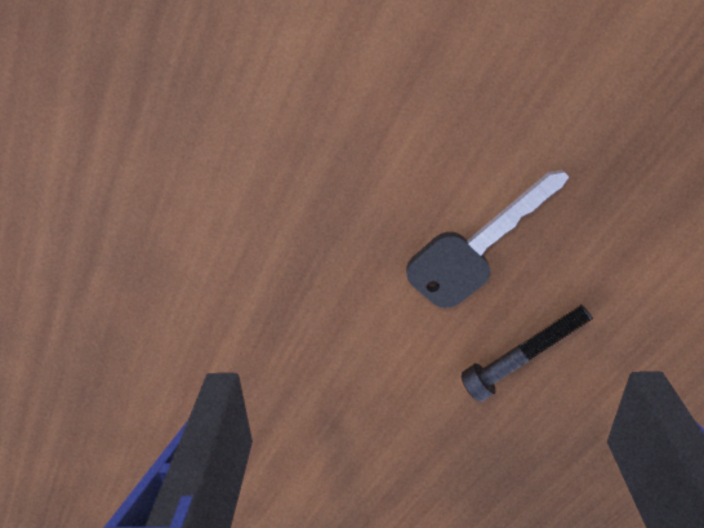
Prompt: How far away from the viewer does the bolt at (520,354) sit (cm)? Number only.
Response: 15.9

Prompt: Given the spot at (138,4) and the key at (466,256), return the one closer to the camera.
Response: spot at (138,4)

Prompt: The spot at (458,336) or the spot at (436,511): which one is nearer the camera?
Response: spot at (458,336)

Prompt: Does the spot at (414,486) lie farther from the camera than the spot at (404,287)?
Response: Yes

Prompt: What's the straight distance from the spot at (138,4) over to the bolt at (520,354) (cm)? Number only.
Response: 13.9

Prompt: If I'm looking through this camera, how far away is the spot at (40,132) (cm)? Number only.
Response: 13.6

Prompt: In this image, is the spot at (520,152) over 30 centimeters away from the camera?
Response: No

